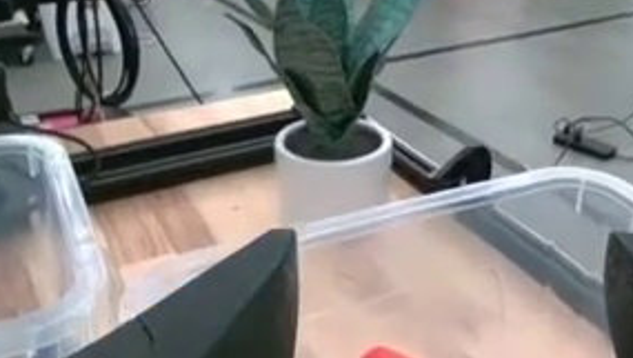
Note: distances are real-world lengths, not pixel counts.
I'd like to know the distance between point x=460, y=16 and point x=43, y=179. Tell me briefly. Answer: Straight-line distance, point x=460, y=16 to point x=43, y=179: 4.30 m.
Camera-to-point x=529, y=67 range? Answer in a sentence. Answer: From where the picture was taken, point x=529, y=67 is about 3.64 m away.
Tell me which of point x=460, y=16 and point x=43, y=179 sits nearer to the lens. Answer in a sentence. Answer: Between point x=460, y=16 and point x=43, y=179, the one that comes first in depth is point x=43, y=179.
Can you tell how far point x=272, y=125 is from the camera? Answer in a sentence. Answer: The z-distance from the camera to point x=272, y=125 is 0.79 m.
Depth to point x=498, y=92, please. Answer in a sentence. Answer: The camera's distance to point x=498, y=92 comes out to 3.35 m.
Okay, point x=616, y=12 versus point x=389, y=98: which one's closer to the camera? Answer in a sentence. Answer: Between point x=389, y=98 and point x=616, y=12, the nearer to the camera turns out to be point x=389, y=98.
